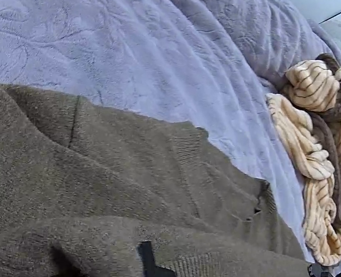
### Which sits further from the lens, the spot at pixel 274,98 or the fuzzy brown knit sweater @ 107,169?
The spot at pixel 274,98.

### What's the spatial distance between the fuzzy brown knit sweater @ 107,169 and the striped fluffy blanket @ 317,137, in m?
0.56 m.

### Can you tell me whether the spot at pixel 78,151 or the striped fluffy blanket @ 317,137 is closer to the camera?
The spot at pixel 78,151.

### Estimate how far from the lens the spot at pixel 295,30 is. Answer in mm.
508 mm.

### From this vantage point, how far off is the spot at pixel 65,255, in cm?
7 cm.

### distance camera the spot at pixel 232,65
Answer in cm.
35 cm.

